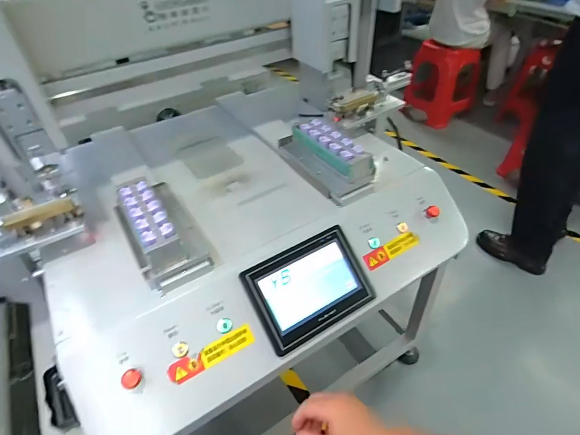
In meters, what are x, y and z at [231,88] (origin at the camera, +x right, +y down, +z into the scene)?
(-0.181, -0.399, 1.118)

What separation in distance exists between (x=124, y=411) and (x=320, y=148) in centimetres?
52.7

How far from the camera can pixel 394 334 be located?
1.186 metres

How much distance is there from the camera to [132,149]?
2.763 ft

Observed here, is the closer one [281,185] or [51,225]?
[51,225]

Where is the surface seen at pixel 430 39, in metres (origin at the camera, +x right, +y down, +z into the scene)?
(0.859, -1.093, 2.223)

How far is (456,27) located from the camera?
1993 mm

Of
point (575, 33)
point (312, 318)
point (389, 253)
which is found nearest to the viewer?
point (312, 318)

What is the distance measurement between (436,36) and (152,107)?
1838mm

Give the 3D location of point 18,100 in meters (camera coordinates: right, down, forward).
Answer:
(-0.361, -0.156, 0.483)

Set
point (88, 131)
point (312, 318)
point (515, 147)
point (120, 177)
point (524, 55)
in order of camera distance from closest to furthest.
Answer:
1. point (312, 318)
2. point (120, 177)
3. point (88, 131)
4. point (515, 147)
5. point (524, 55)

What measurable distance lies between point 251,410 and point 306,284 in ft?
1.513

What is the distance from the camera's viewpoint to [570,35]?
1.075 metres

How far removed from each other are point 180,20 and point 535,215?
4.584ft

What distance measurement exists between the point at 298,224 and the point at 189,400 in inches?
13.31

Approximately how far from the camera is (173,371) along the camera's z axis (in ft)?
1.685

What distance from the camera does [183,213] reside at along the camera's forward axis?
25.40 inches

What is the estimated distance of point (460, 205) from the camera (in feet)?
6.728

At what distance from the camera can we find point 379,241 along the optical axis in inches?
26.20

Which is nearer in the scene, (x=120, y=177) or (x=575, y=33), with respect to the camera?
(x=120, y=177)

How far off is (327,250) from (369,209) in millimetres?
169

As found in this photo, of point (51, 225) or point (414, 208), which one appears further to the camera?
point (414, 208)

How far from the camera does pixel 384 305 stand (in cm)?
121.0
